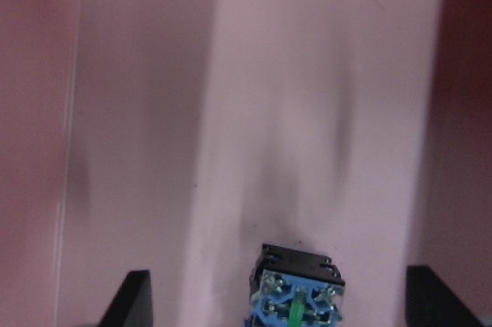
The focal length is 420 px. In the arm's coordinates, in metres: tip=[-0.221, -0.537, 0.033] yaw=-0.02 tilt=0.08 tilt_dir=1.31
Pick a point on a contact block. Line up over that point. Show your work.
Contact block: pixel (297, 301)
Spot straight below the gripper: (275, 274)
Gap right in the picture: about 0.008 m
Gap up in the picture: about -0.011 m
Picture right, in the arm's axes = (cos(yaw), sin(yaw)) = (cos(-0.02), sin(-0.02)) = (1.000, -0.020)
Picture up, in the arm's axes = (-sin(yaw), cos(yaw)) = (0.020, 1.000)
Move = gap right * picture right + gap up * picture up = 0.008 * (1.000, -0.020) + (-0.011) * (0.020, 1.000) = (0.008, -0.011) m
Target = tip + move = (-0.221, -0.537) + (0.008, -0.011) = (-0.213, -0.548) m
Length of the move = sqrt(0.008^2 + (-0.011)^2) = 0.014 m
Lined up already (within 0.02 m)? 0.014 < 0.02, so yes
